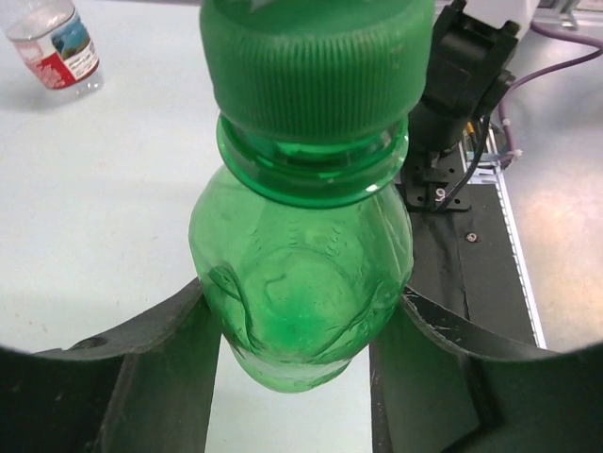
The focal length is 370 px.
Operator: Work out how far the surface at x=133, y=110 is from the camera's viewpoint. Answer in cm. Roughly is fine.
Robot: approx. 44 centimeters
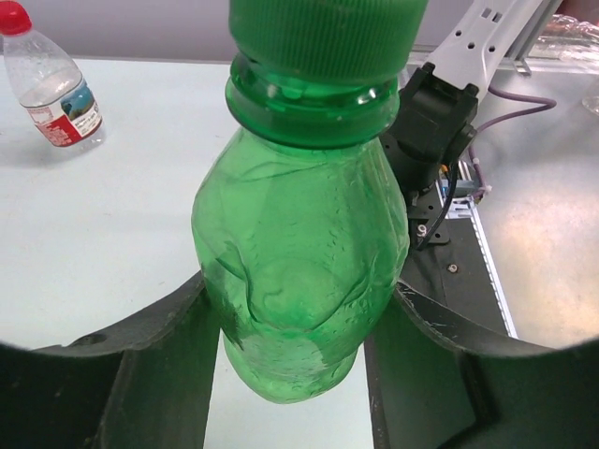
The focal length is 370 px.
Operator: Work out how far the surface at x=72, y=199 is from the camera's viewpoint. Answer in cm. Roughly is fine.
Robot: approx. 43 centimeters
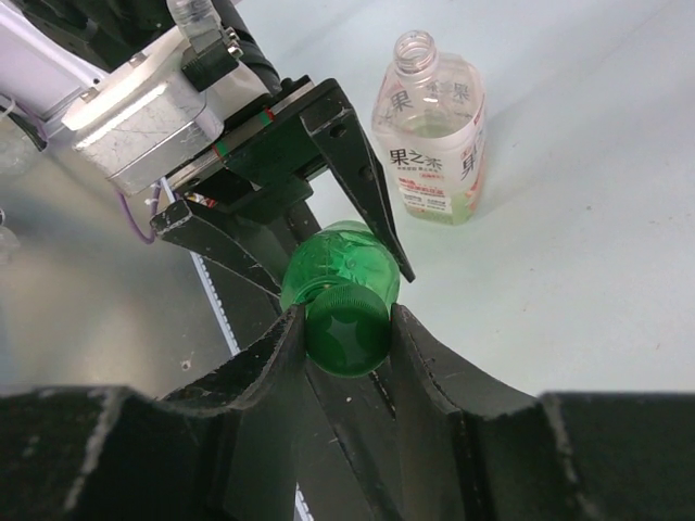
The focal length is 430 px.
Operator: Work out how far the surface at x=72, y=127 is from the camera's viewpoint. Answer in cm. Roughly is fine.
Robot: approx. 13 centimeters
